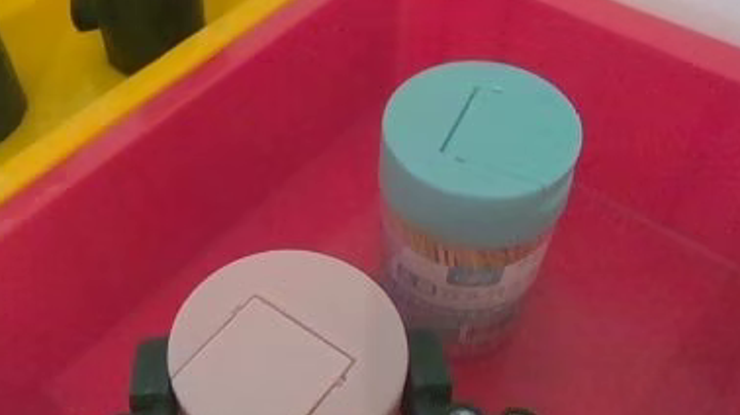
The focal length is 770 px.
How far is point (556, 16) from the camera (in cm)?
23.8
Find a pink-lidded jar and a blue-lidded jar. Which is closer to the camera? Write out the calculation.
Pink-lidded jar: pixel (286, 345), depth ≈ 16.0 cm
Blue-lidded jar: pixel (478, 136), depth ≈ 18.7 cm
Compare the depths: 16.0 < 18.7
Answer: pink-lidded jar
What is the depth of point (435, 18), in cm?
27.2
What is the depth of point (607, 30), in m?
0.23
